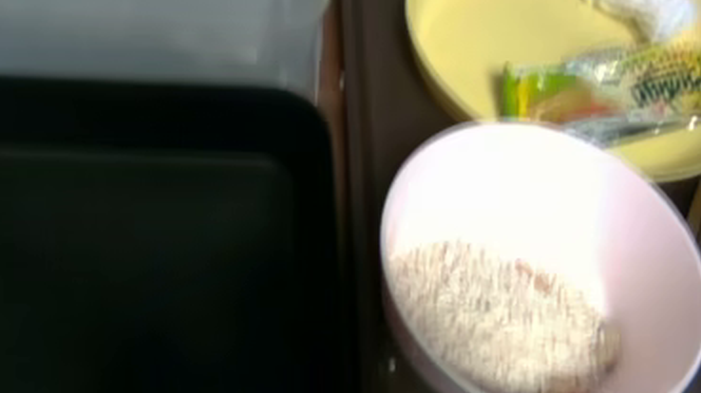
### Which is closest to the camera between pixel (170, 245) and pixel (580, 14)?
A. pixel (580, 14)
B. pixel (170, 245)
B.

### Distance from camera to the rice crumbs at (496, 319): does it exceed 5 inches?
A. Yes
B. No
A.

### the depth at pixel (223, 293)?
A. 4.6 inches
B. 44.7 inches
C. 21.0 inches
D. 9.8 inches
D.

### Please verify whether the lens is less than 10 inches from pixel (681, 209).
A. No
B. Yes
A.

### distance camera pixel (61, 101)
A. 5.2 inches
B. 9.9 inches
B.

